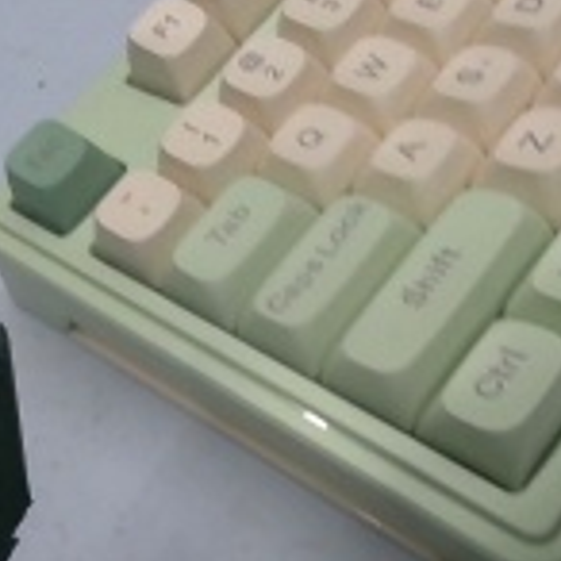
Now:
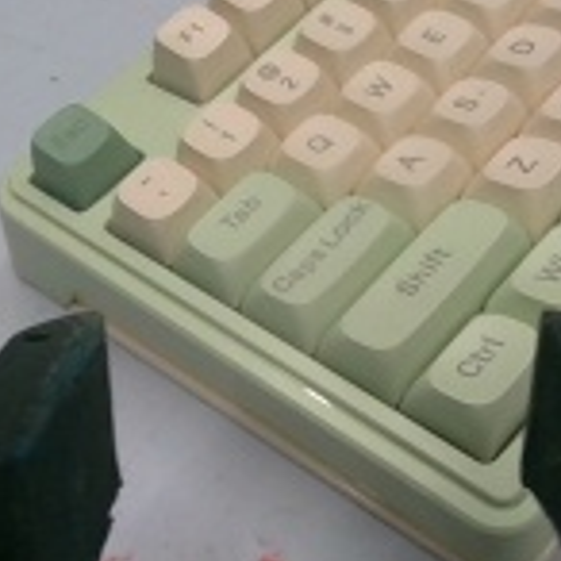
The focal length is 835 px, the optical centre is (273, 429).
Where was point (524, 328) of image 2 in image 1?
[549, 336]
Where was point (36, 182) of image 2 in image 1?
[16, 207]
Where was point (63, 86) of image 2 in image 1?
[50, 92]
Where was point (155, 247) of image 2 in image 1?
[141, 270]
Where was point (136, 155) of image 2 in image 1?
[117, 168]
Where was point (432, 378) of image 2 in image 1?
[446, 399]
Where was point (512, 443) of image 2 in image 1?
[541, 472]
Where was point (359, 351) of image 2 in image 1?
[366, 373]
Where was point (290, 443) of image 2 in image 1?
[303, 471]
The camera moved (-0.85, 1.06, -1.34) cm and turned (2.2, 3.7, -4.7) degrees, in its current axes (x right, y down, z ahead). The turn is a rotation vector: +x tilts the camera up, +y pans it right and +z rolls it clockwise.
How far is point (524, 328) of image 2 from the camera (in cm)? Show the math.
Match in image 1: (549, 336)
Lens distortion: small
With the camera's turn undone = (549, 336) rotated by (-2.2, -3.7, 4.7) degrees = (495, 390)
Shift in y = 390 - 328 = 62 px
Pixels from centre = 390 - 429 = -39 px
Depth = (focal length * move down - pixels from centre * move ahead) / shift = (835 * 1.06 - (-39) * (-1.34)) / 62 = (885.1 - 52.26) / 62 = 832.84 / 62 = 13.4 cm
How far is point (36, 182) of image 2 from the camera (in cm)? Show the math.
Match in image 1: (16, 207)
Lens distortion: small
With the camera's turn undone = (16, 207) rotated by (-2.2, -3.7, 4.7) degrees = (-23, 214)
Shift in x = -23 - 36 = -59 px
Pixels from centre = -23 - 273 = -296 px
Depth = (focal length * move right - pixels from centre * move ahead) / shift = (835 * (-0.85) - (-296) * (-1.34)) / (-59) = (-709.75 - 396.64) / (-59) = -1106.39 / (-59) = 18.8 cm
